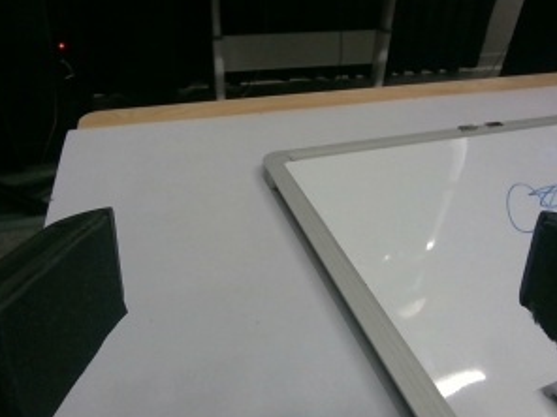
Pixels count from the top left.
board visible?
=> Yes
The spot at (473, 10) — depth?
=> 191.3 centimeters.
